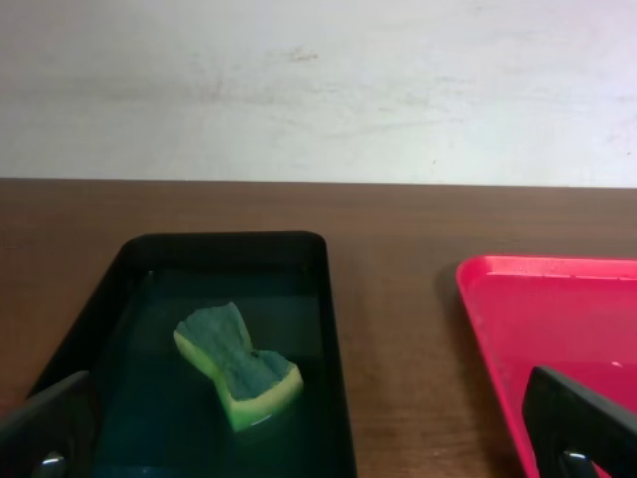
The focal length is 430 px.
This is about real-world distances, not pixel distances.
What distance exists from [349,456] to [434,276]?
0.24 meters

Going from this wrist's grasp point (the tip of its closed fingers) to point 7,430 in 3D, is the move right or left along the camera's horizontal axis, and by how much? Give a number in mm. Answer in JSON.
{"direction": "left", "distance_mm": 48}

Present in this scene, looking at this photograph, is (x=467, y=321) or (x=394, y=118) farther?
(x=394, y=118)

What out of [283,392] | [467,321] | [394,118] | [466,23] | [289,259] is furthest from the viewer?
[394,118]

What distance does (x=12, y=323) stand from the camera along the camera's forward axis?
0.36 meters

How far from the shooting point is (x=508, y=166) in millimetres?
603

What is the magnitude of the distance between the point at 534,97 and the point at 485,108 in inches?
2.46

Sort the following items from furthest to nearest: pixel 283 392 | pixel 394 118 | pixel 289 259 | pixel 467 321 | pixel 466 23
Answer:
pixel 394 118
pixel 466 23
pixel 289 259
pixel 467 321
pixel 283 392

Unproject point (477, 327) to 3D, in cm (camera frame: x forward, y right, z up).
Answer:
(34.3, 12.6, -7.0)

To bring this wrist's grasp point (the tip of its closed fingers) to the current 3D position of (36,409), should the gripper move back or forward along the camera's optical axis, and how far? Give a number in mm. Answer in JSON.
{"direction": "back", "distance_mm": 21}

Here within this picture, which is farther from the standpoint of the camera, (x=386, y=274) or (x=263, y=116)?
(x=263, y=116)

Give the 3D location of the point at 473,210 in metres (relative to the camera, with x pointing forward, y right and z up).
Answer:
(0.553, 0.198, 0.037)

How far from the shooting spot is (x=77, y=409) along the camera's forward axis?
86mm

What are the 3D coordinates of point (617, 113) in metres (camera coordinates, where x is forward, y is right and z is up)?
(0.562, 0.393, 0.165)

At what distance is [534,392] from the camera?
0.09 metres

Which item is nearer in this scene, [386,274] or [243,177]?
[386,274]

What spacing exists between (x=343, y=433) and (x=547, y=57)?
516 mm

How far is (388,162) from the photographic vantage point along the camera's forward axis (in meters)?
0.61

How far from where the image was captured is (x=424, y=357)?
33.2 cm

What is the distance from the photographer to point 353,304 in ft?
1.27

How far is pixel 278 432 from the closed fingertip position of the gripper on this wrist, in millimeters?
199

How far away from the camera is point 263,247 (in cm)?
41.6

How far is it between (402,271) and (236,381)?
217 mm

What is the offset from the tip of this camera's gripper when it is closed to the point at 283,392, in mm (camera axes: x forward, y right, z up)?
(181, -21, -65)

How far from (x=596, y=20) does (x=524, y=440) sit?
1.643ft

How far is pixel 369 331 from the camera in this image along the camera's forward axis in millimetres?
357

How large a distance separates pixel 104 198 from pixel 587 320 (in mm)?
570
